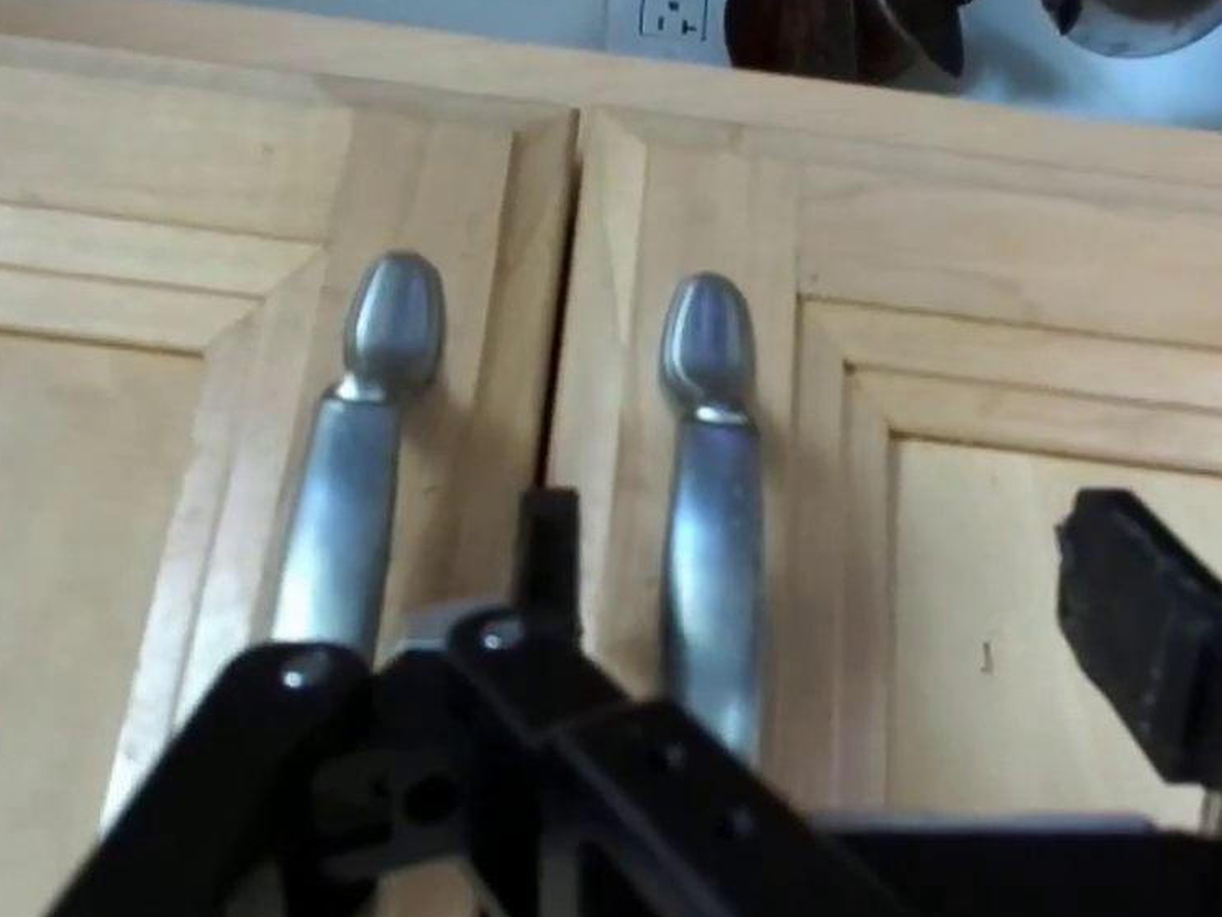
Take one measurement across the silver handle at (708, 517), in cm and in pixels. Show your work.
Actual span ≈ 1.3 cm
Endpoints: (669, 517), (761, 517)
Span in the image = 761 - 669 = 92 px
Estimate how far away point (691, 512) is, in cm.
16.8
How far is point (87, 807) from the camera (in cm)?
17.9
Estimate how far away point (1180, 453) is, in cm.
20.9
